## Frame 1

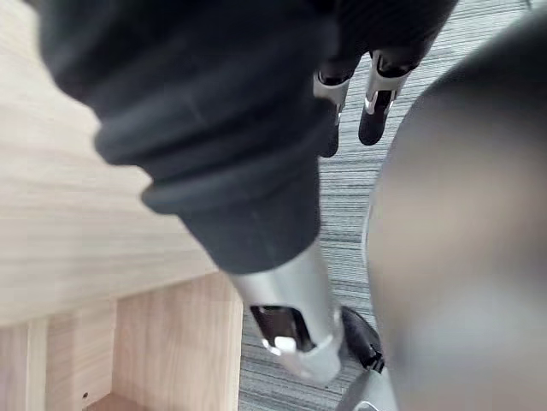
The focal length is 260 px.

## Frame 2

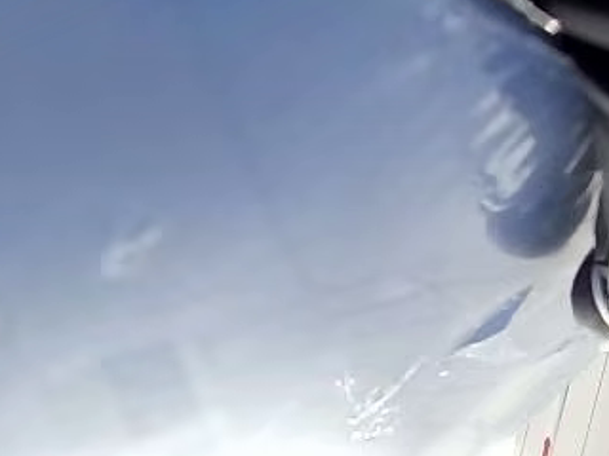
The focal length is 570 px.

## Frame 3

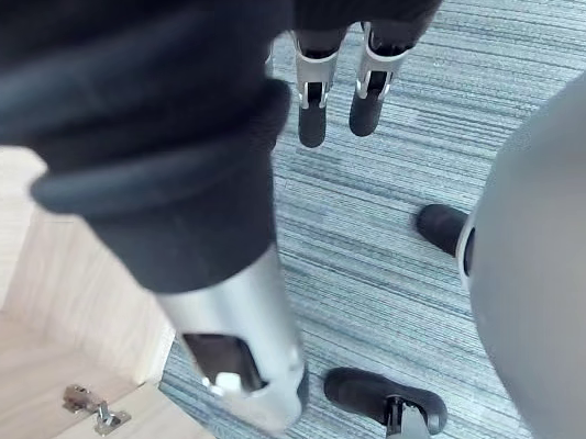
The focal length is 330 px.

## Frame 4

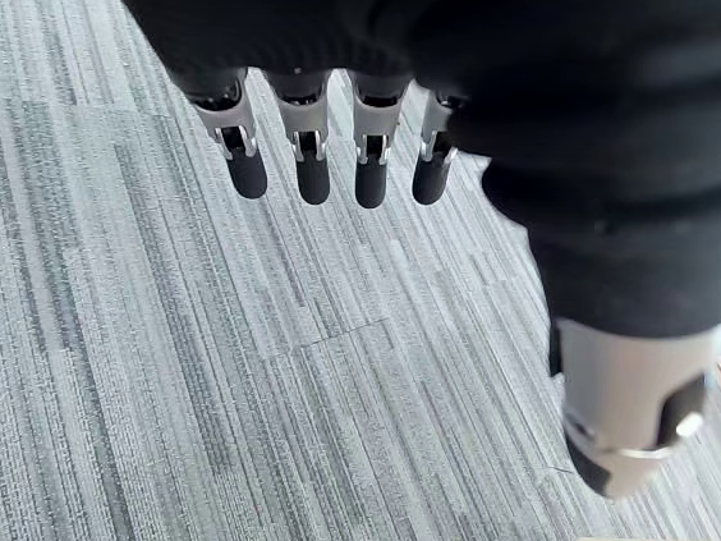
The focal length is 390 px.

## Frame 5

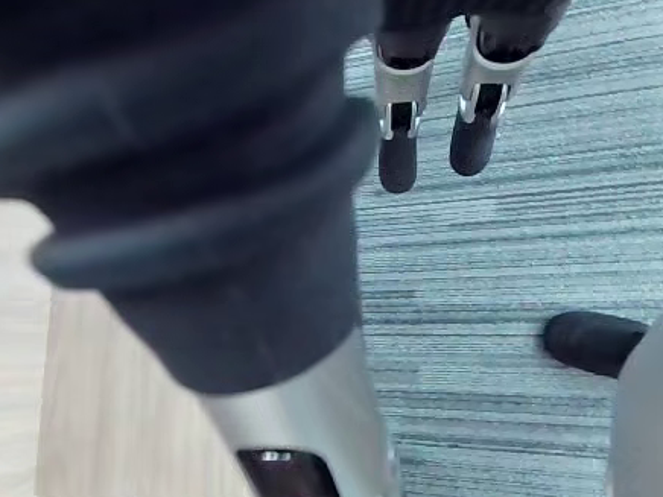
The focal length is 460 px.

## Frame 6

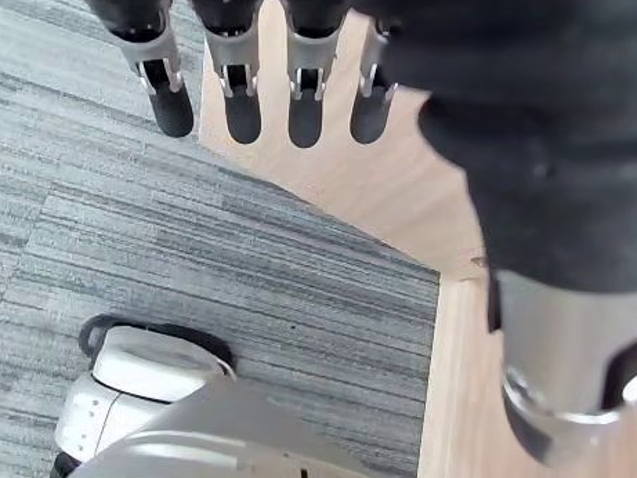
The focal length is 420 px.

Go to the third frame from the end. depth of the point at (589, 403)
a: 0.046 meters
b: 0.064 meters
b
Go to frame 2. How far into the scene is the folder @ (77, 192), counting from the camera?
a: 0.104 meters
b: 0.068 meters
b
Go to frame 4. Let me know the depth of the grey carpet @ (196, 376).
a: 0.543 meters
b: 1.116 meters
a
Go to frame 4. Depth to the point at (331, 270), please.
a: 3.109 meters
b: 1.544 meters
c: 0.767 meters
c
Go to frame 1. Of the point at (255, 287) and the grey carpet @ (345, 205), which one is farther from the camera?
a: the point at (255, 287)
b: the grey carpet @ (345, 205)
b
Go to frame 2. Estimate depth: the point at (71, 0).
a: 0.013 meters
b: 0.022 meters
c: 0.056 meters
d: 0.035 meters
c
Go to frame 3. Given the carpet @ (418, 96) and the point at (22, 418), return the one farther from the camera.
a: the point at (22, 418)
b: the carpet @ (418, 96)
b
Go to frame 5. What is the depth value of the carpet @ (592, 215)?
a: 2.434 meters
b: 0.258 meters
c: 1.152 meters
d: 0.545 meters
d
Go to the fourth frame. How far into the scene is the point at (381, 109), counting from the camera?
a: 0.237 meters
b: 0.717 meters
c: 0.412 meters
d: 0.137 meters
d
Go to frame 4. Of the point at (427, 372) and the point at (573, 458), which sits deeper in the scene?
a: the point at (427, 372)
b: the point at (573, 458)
a
